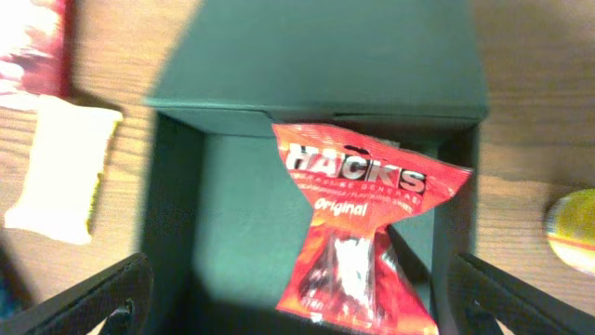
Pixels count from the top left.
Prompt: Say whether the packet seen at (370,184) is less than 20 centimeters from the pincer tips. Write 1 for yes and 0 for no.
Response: 1

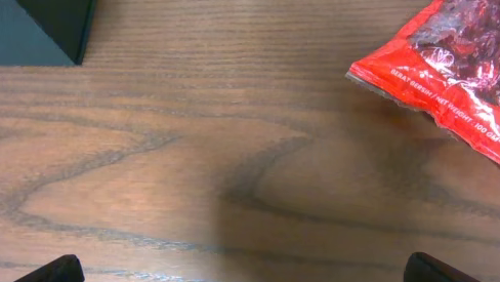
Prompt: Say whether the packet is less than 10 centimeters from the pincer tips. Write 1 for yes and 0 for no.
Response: 0

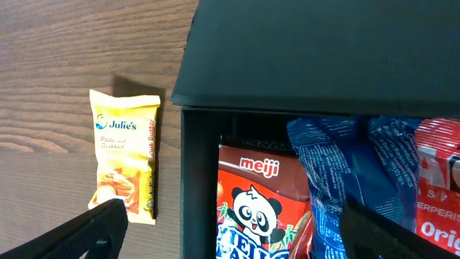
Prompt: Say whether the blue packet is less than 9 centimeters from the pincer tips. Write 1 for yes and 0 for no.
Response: 1

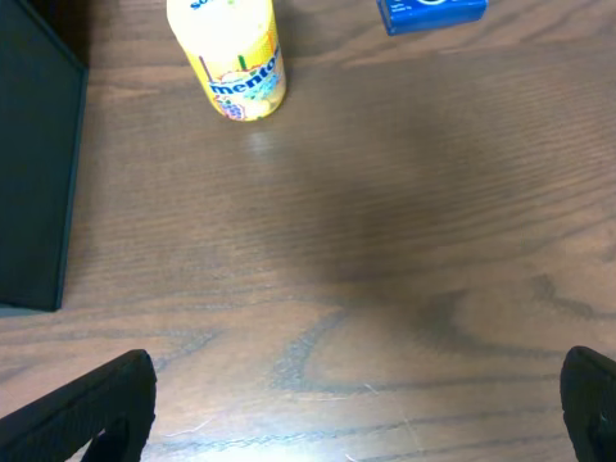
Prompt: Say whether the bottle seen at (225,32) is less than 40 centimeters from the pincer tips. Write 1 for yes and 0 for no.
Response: 1

